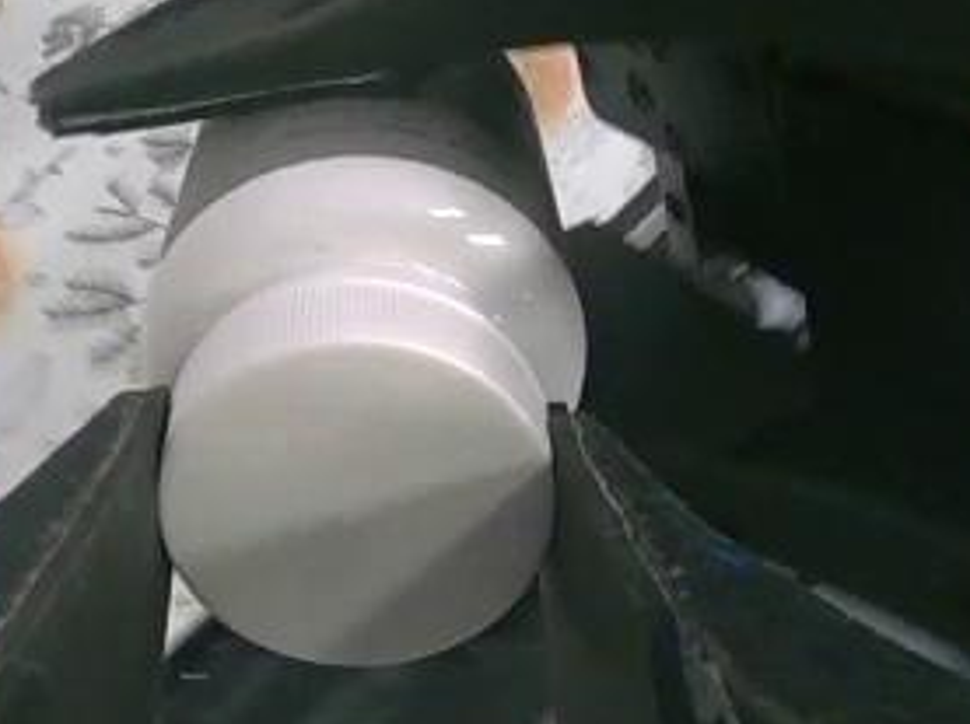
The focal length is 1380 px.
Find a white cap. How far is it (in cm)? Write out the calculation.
Location: (355, 487)
Opposite edges: (162, 470), (551, 470)
Size in the image = 551 - 162 = 389 px
True size ≈ 3.7 cm
Distance = focal length · true size / size in the image = 1380 · 3.7 / 389 = 13.1 cm
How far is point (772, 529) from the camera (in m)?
0.166
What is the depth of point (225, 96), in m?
0.163
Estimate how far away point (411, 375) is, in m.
0.126
